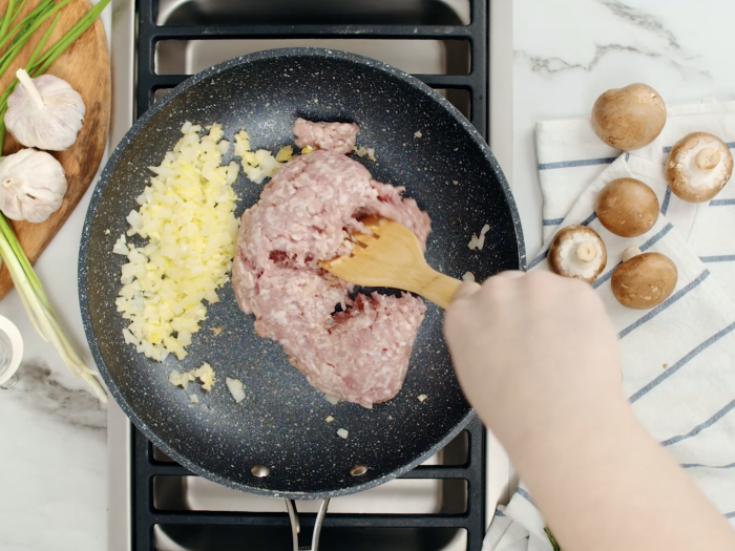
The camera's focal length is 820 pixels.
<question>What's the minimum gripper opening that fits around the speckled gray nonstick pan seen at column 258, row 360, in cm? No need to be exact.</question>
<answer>30</answer>
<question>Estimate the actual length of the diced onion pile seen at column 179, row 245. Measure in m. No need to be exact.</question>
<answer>0.16</answer>
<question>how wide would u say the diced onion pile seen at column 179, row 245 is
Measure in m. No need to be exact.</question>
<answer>0.07</answer>
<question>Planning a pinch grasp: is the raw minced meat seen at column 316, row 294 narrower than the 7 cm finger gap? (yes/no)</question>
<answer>No.</answer>
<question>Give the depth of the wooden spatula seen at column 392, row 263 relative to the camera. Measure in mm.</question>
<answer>504</answer>
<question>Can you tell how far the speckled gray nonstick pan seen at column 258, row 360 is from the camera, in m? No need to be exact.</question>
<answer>0.57</answer>
